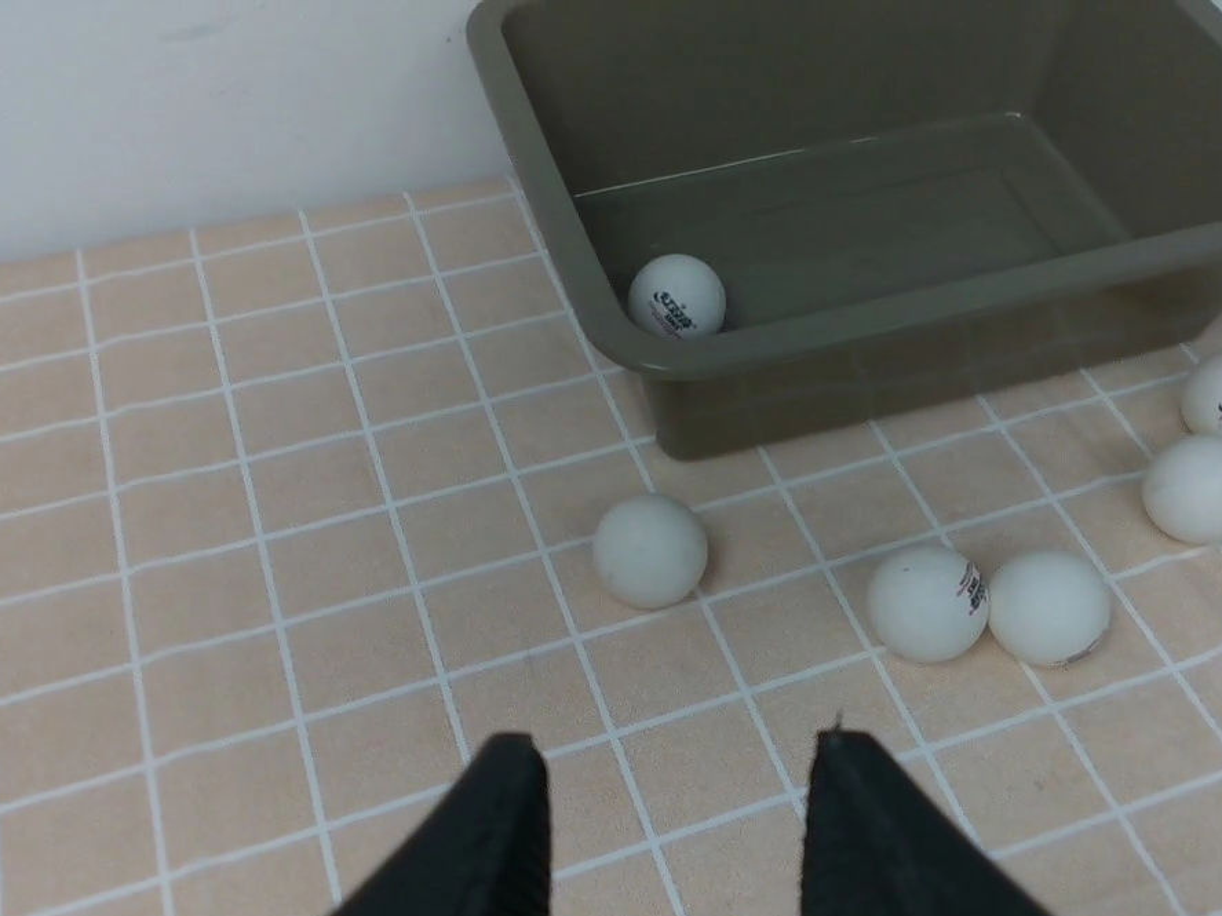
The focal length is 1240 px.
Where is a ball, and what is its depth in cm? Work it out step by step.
Location: (929, 590)
Endpoints: (868, 613), (985, 596)
Apparent size = √((985 − 868)² + (613 − 596)²) = 118 px
True size ≈ 3.8 cm
Distance = focal length × true size / apparent size = 1240 × 3.8 / 118 = 39.9 cm
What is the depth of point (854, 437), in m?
0.49
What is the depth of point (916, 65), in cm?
59.1
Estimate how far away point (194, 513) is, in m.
0.46
